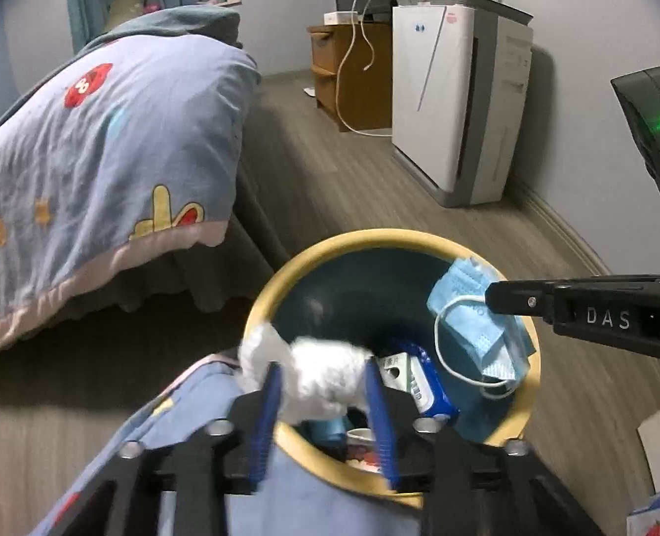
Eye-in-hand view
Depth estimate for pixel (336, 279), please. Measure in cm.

I'd estimate 33.3 cm.

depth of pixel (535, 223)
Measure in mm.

The camera is 756 mm from pixel (535, 223).

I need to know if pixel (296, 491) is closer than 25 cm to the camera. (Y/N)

Y

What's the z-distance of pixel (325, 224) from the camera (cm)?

The camera is 77.9 cm from pixel (325, 224).

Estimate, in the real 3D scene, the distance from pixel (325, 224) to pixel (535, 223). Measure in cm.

roughly 63.0 cm

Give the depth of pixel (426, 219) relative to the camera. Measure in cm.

It's 78.0 cm away.

